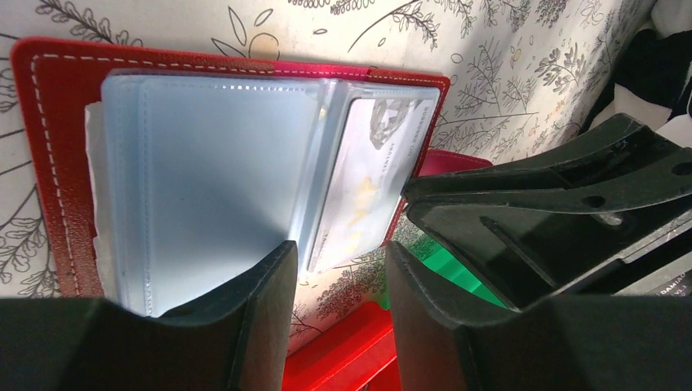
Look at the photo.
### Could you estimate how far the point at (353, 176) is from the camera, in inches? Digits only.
5.9

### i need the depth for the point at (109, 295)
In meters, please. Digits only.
0.107

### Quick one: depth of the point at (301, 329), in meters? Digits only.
0.214

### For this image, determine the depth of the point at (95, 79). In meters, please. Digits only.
0.079

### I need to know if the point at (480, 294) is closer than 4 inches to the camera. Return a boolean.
false

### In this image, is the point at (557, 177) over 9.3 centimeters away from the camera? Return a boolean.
true

